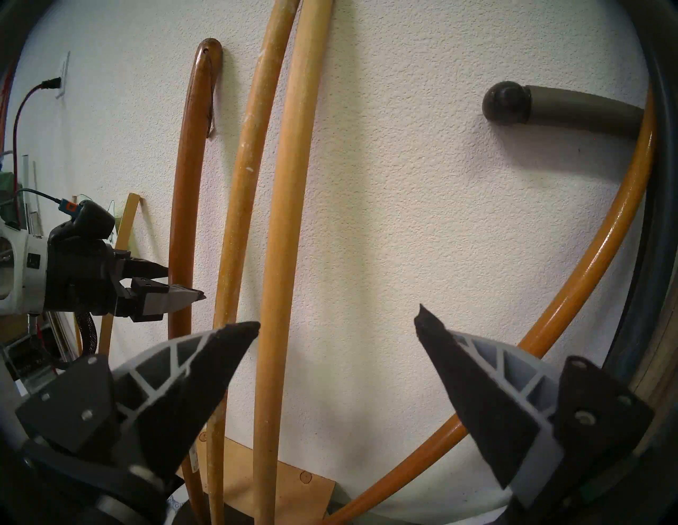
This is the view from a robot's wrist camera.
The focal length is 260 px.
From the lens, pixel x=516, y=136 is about 23 cm away.
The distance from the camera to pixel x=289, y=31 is 22 cm.
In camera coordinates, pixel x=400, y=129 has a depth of 26 cm.
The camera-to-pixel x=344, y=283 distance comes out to 34 cm.
